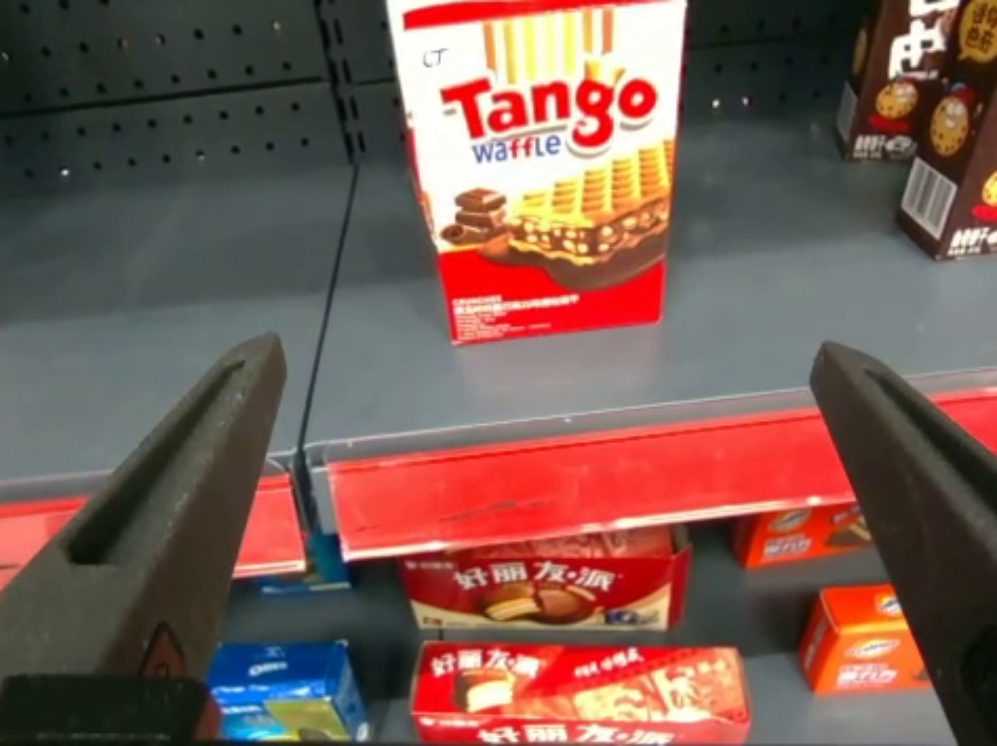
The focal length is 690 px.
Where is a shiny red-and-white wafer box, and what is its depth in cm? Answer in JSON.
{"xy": [540, 156], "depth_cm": 26.8}
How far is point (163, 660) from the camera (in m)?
0.076
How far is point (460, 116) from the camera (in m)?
0.251
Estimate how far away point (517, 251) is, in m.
0.291
